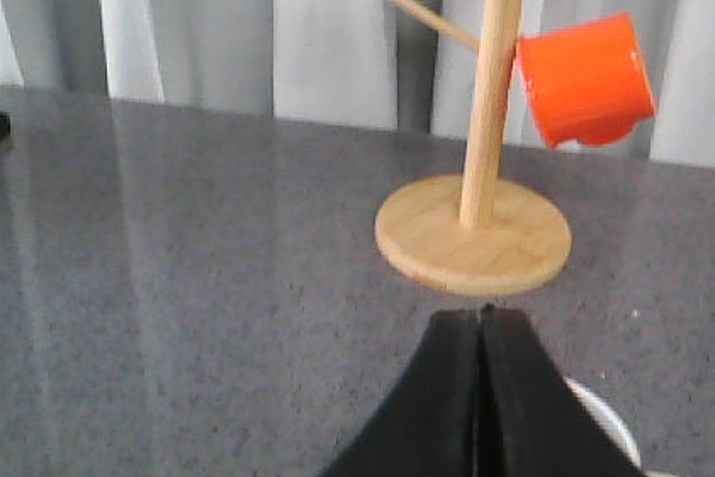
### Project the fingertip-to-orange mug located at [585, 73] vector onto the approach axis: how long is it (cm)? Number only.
36

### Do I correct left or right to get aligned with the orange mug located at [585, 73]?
right

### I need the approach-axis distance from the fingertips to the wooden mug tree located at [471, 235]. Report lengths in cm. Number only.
40

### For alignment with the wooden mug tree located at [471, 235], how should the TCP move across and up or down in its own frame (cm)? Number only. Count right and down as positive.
-1, 16

